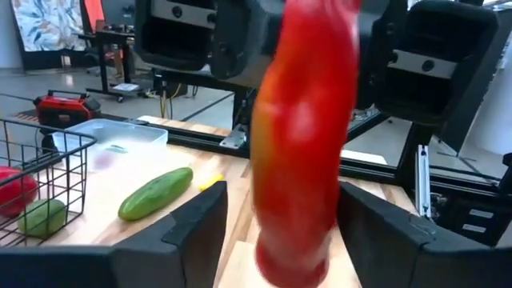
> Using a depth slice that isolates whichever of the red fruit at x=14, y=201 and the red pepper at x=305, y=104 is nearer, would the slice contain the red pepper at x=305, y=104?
Yes
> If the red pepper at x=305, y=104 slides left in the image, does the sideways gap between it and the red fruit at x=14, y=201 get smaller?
Yes
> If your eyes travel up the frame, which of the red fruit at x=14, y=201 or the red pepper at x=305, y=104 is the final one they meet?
The red pepper
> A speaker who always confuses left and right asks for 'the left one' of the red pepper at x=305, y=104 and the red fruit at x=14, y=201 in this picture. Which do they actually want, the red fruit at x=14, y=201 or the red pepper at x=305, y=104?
The red pepper
